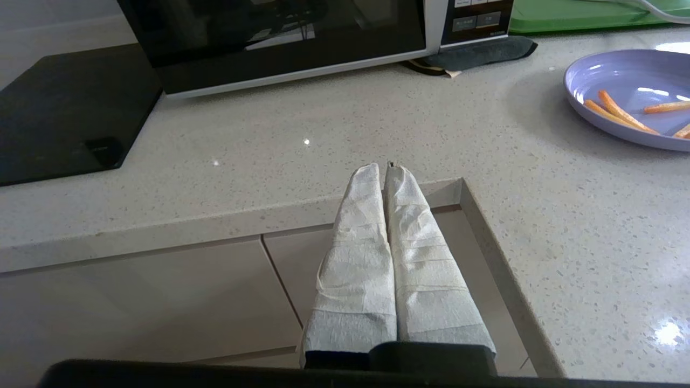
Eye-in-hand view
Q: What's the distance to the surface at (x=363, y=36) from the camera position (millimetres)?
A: Around 448mm.
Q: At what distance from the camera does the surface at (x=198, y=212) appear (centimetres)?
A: Around 35.0cm.
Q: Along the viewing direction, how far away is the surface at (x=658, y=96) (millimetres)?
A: Around 413mm.
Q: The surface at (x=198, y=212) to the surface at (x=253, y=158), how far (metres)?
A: Around 0.090m.
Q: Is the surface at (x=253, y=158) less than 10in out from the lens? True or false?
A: False.
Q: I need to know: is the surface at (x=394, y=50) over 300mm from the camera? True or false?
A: True.
